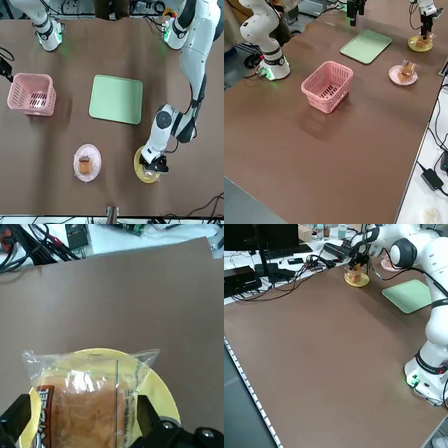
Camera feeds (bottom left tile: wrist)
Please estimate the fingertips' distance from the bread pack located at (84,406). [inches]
0.4 in
